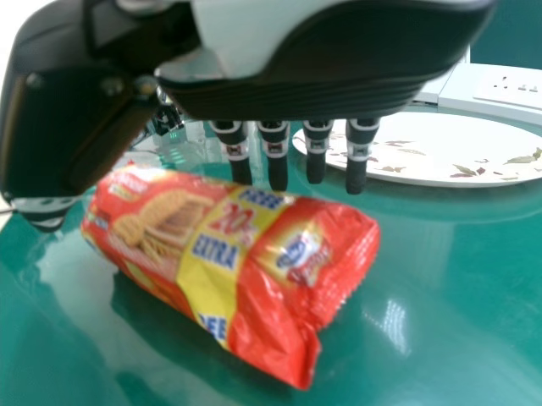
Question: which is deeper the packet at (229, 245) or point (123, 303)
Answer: Point (123, 303).

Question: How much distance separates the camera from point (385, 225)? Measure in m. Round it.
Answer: Roughly 0.20 m.

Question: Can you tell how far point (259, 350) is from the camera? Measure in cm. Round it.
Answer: Roughly 10 cm.

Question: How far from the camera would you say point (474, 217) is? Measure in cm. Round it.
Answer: Roughly 19 cm.

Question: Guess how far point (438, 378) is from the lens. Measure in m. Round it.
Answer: Roughly 0.10 m.

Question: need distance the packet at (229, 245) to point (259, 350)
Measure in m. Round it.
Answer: Roughly 0.04 m.

